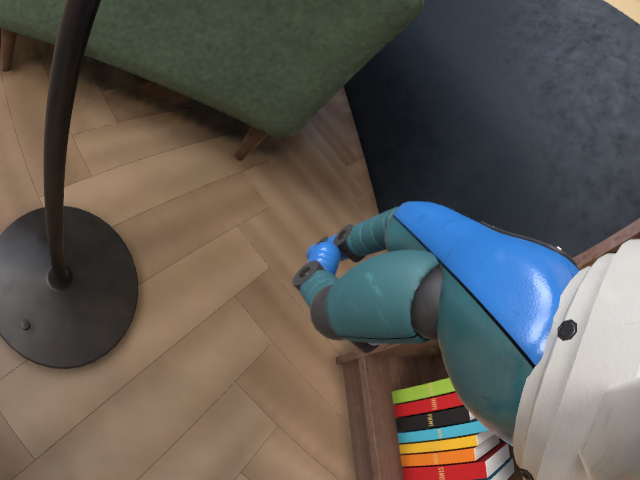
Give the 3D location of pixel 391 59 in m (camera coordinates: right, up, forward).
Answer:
(0.349, 0.882, 1.343)

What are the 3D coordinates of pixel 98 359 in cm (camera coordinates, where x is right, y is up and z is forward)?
(-33.9, -18.3, 37.6)

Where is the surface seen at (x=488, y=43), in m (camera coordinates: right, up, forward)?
(0.630, 0.735, 0.903)

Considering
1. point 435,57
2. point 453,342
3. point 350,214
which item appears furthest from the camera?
point 435,57

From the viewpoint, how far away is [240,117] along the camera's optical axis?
0.633 metres

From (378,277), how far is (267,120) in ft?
2.035

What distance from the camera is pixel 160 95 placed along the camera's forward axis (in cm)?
70.8

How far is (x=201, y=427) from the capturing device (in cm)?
43.2

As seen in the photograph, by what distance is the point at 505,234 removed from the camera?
83mm

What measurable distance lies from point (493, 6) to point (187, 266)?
4.693ft

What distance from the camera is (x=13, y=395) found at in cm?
25.5

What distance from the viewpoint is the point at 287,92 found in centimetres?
58.0

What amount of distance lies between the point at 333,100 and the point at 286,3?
3.402 ft

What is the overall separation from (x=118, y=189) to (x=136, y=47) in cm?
27.7

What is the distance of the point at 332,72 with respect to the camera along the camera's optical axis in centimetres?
55.2

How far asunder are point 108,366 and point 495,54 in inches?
54.12

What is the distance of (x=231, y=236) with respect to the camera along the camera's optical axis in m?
0.668

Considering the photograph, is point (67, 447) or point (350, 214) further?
point (350, 214)

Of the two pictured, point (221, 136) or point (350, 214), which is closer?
point (221, 136)

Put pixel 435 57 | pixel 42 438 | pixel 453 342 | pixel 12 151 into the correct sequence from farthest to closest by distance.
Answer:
pixel 435 57 > pixel 12 151 > pixel 42 438 > pixel 453 342

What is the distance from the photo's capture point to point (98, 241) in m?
0.448

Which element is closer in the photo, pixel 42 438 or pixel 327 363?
pixel 42 438

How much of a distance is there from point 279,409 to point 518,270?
590 mm
